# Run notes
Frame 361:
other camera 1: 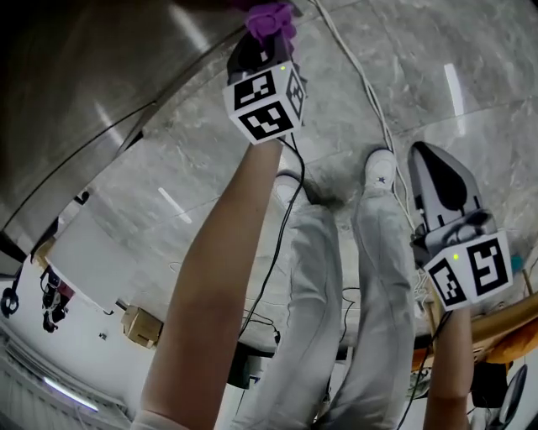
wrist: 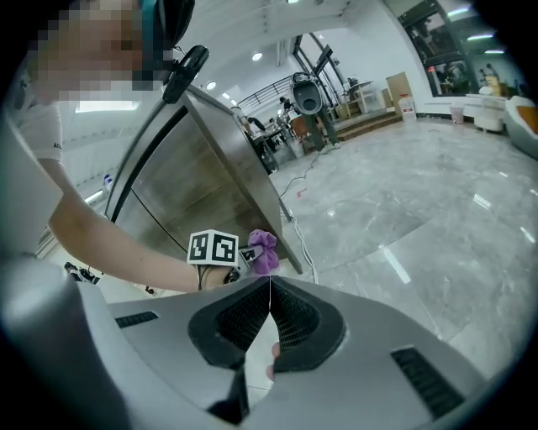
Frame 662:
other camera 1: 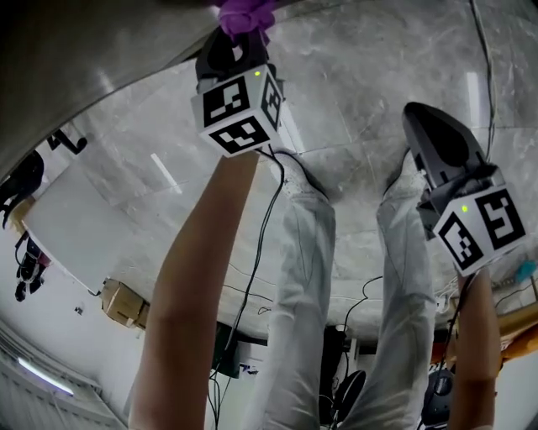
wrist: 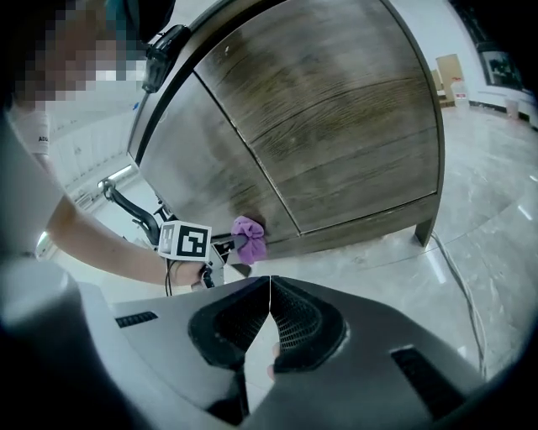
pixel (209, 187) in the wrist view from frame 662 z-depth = 0.30 metres
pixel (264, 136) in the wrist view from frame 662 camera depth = 0.21 metres
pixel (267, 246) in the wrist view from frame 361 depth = 0.37 metres
